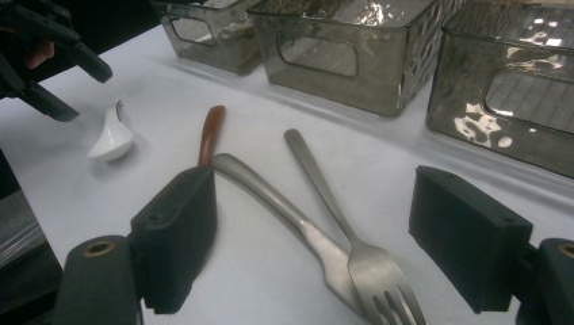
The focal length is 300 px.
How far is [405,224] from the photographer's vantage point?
0.18 meters

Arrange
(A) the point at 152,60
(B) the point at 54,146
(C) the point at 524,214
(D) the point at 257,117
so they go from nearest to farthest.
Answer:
(C) the point at 524,214 → (D) the point at 257,117 → (B) the point at 54,146 → (A) the point at 152,60

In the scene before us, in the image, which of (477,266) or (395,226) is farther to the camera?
(395,226)

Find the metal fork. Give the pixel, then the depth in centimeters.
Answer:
(348, 232), 18.2 centimeters

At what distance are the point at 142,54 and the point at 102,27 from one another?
21.5 cm

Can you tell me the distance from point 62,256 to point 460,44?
297 mm

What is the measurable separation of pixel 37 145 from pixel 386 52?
14.50 inches

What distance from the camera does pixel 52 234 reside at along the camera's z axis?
0.23 meters

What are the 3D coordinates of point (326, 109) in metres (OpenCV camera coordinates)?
(0.037, -0.050, 0.273)

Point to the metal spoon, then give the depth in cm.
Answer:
(284, 209), 20.0 cm

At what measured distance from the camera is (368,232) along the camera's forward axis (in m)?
0.18

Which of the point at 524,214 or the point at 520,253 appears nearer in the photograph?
the point at 520,253

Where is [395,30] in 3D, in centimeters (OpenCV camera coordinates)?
(7.3, -8.8, 19.5)

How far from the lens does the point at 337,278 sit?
163 mm

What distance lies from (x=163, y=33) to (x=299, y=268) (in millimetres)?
482

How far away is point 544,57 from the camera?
145mm

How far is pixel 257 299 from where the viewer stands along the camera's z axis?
16.6 cm

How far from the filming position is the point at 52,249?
219 millimetres

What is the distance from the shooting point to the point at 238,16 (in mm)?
304
